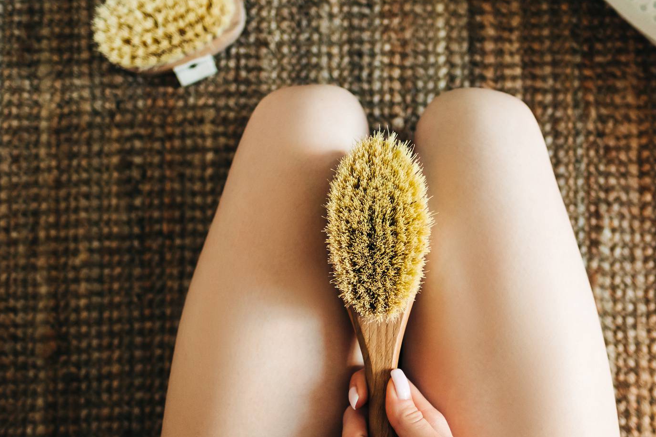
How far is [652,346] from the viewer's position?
659 millimetres

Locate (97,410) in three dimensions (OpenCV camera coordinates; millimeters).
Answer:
(-287, 239, 716)

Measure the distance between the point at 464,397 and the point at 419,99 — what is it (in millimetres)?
377

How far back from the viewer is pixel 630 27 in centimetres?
67

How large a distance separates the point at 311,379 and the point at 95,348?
36cm

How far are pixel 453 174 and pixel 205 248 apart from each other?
0.82 feet

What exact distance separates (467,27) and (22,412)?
2.45ft

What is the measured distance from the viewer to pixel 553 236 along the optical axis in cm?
48

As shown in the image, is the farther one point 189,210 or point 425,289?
point 189,210

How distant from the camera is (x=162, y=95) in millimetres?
712

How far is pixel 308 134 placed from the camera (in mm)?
526

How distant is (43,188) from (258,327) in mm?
412

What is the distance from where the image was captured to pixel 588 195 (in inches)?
26.4

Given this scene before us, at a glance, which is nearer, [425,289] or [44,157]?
[425,289]

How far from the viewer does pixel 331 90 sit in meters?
0.57

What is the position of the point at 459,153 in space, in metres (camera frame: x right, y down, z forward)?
(0.13, -0.06, 0.50)

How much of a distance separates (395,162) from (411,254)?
8cm

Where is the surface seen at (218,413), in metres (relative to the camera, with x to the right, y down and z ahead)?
(-0.09, 0.16, 0.47)

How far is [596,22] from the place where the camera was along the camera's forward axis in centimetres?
67

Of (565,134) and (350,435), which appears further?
(565,134)

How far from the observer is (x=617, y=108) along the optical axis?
0.67 metres
